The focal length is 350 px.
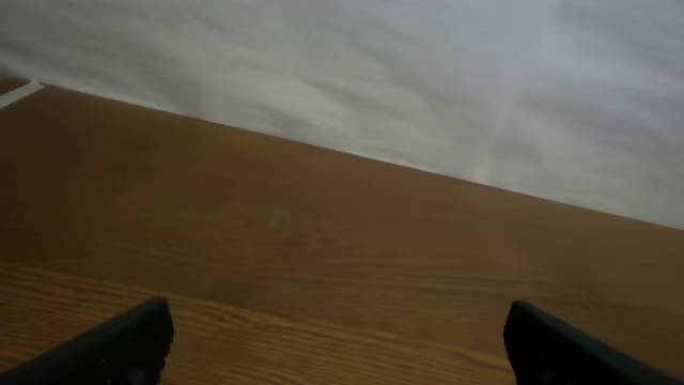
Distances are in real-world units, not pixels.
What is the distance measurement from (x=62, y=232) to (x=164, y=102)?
0.353 meters

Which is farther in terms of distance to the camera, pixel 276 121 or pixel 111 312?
pixel 276 121

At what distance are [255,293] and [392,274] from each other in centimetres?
15.1

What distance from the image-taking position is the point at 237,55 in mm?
576

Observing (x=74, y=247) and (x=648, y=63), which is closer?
(x=74, y=247)

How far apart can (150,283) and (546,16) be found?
0.637 m

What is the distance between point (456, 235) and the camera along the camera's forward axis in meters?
0.481

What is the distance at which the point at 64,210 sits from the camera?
362mm

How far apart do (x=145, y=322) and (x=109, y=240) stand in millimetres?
308

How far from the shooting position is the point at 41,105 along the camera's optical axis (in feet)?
1.807

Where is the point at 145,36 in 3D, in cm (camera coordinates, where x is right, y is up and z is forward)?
(-31.2, 25.9, 56.9)

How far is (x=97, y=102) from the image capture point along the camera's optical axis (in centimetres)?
60.9

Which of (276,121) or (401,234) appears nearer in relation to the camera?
(401,234)

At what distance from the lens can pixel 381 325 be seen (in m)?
0.319

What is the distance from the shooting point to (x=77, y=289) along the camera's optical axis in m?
0.287

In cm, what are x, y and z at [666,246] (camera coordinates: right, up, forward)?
(57.2, -9.1, 59.2)

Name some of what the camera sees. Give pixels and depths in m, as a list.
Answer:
- tabletop (320, 246): 0.398 m
- pale wall (373, 74): 0.579 m

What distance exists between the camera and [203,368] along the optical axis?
253 mm
